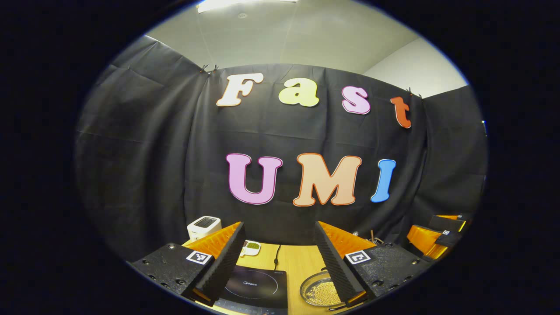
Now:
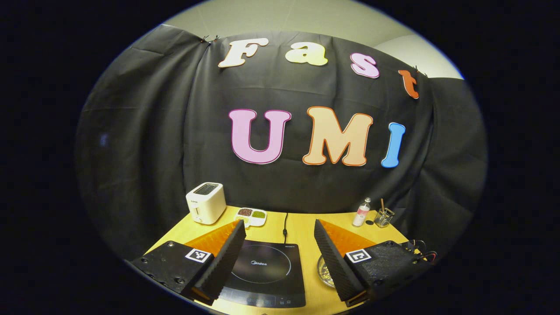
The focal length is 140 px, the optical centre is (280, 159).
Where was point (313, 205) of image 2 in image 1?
[304, 239]
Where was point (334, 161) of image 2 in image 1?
[323, 202]
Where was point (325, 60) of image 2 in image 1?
[316, 100]
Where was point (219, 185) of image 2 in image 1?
[217, 220]
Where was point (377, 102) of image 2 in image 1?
[367, 141]
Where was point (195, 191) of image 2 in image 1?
[195, 223]
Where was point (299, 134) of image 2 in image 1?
[290, 178]
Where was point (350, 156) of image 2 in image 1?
[339, 197]
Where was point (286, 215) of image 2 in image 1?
[278, 247]
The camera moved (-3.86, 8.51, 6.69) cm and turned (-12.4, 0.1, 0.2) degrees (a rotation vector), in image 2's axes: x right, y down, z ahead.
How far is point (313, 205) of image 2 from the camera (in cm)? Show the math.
In image 1: (304, 239)
Lens distortion: too large to triangulate
Depth ~ 69.9 cm
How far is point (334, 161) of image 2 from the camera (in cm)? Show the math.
In image 1: (323, 202)
Lens distortion: too large to triangulate
Depth ~ 63.2 cm
